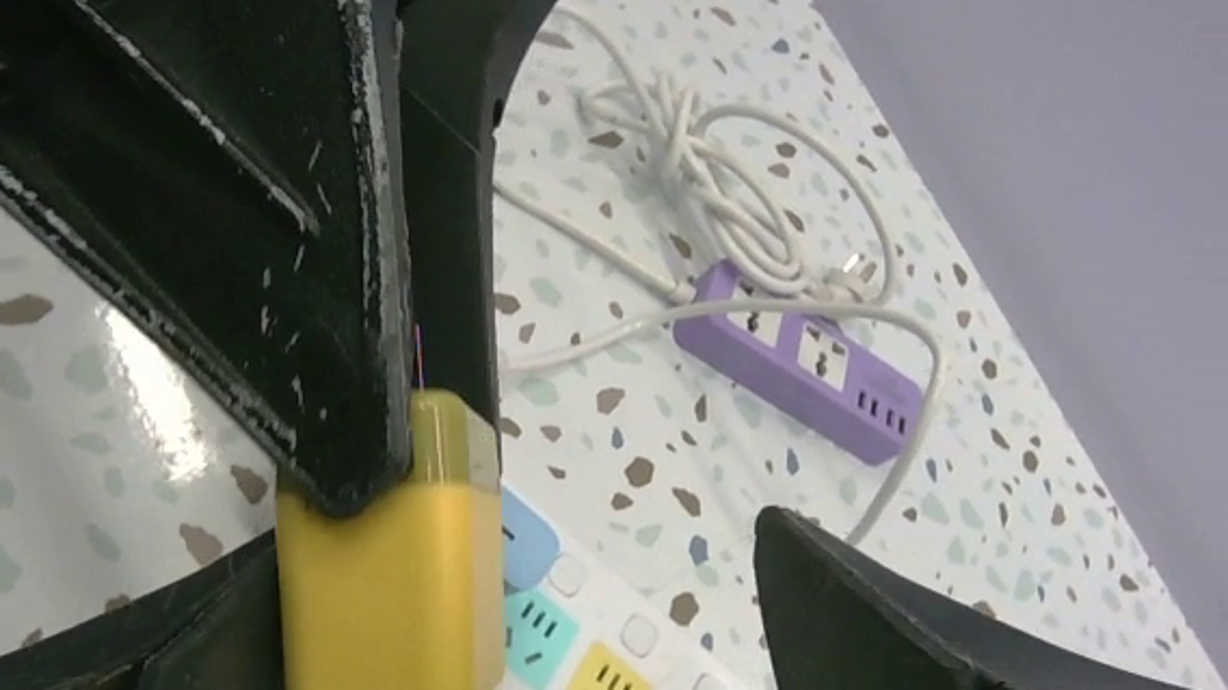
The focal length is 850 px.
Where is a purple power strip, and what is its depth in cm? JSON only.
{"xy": [792, 360], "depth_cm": 47.0}
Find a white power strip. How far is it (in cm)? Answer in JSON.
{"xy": [602, 667], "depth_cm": 35.1}
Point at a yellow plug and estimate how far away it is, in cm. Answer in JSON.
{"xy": [390, 587], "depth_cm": 10.8}
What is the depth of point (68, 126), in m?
0.110
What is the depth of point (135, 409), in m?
0.332
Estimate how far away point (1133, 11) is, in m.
0.547
